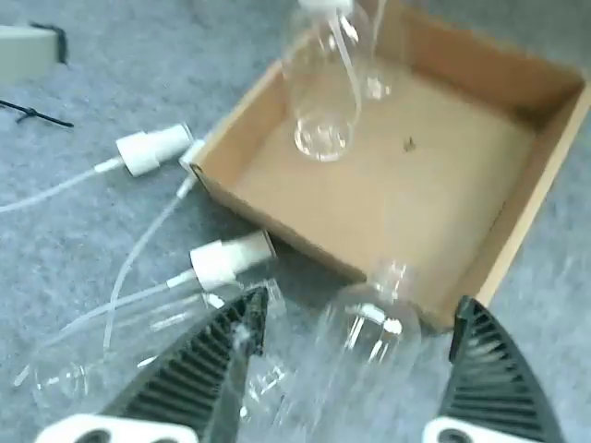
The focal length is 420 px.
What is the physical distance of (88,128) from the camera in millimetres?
269

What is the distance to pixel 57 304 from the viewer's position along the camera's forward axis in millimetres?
226

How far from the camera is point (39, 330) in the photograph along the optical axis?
8.70 inches

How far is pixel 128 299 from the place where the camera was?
22.4cm

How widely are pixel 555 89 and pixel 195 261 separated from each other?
21.5 cm

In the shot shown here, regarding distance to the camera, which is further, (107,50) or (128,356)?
(107,50)

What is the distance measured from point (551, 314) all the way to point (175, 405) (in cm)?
19.5

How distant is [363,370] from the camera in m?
0.20

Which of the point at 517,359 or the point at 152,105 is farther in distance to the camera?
the point at 152,105

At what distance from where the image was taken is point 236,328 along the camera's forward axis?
0.357 feet

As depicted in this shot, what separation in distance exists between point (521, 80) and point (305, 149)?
129mm

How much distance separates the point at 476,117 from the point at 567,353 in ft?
0.46

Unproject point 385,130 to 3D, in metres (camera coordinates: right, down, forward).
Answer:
(0.049, -0.056, 0.256)

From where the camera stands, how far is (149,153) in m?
0.24

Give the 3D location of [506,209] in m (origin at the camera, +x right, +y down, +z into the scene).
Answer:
(0.106, -0.006, 0.220)

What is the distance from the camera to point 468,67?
9.87 inches

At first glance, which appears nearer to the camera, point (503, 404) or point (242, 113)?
point (503, 404)

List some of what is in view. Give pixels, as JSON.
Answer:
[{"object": "bottle", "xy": [368, 332]}]
